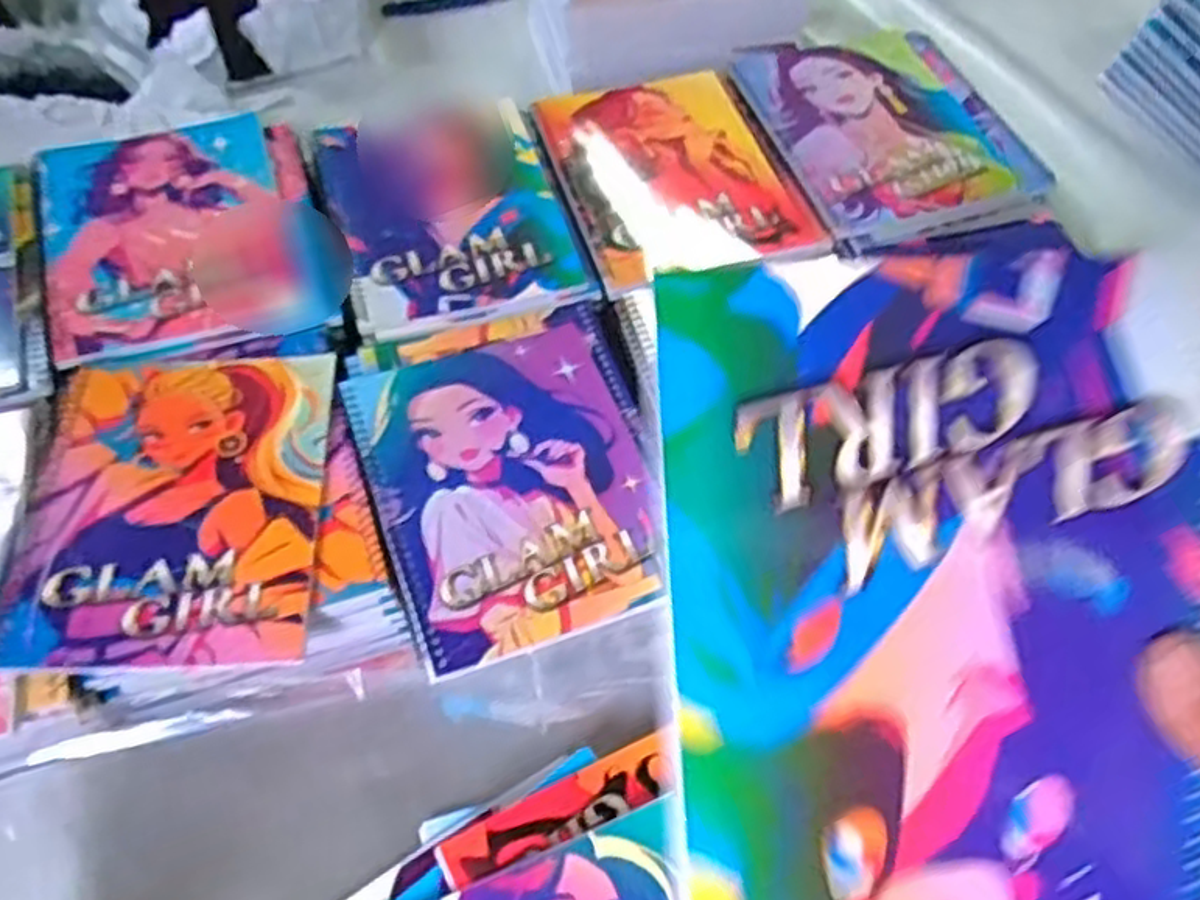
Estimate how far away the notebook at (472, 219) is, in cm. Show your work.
Opposite edges: (351, 297), (584, 249)
Actual size ≈ 16.1 cm
Apparent size = √((584 - 351)² + (297 - 249)²) = 238 px
Focal length ≈ 940 px
Distance from the camera = focal length × actual size / apparent size = 940 × 16.1 / 238 = 63.6 cm
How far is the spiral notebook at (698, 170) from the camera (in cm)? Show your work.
Opposite edges: (533, 107), (830, 248)
Actual size ≈ 23.2 cm
Apparent size = √((830 - 533)² + (248 - 107)²) = 329 px
Distance from the camera = focal length × actual size / apparent size = 940 × 23.2 / 329 = 66.3 cm
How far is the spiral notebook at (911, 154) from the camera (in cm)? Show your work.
Opposite edges: (730, 67), (1053, 183)
Actual size ≈ 25.4 cm
Apparent size = √((1053 - 730)² + (183 - 67)²) = 343 px
Distance from the camera = focal length × actual size / apparent size = 940 × 25.4 / 343 = 69.6 cm
